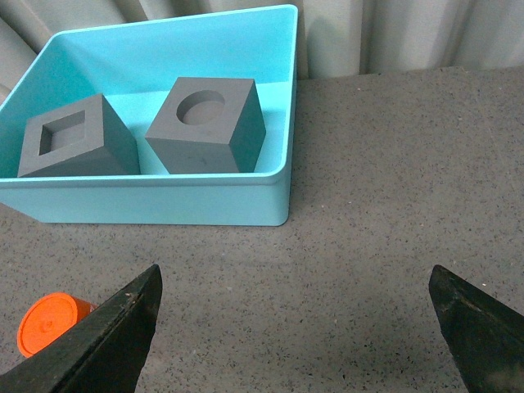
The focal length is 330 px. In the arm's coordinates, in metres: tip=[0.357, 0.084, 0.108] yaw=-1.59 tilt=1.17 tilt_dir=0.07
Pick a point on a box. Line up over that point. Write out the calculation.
Box: at (132, 63)
Going straight down, the gripper lands at: (321, 373)
Offset right in the image: about -0.215 m
Offset up in the image: about 0.370 m
Image right, in the arm's axes = (cos(yaw), sin(yaw)) = (cos(-1.59), sin(-1.59)) = (-0.019, -1.000)
Image up, in the arm's axes = (-sin(yaw), cos(yaw)) = (1.000, -0.019)
Move = offset right * image right + offset up * image up = -0.215 * (-0.019, -1.000) + 0.370 * (1.000, -0.019) = (0.374, 0.208) m
Goal = tip + move = (0.357, 0.084) + (0.374, 0.208) = (0.731, 0.292) m
Length of the move = sqrt(0.374^2 + 0.208^2) = 0.428 m
Lined up to begin with (within 0.02 m)? 0.428 >= 0.02, so no
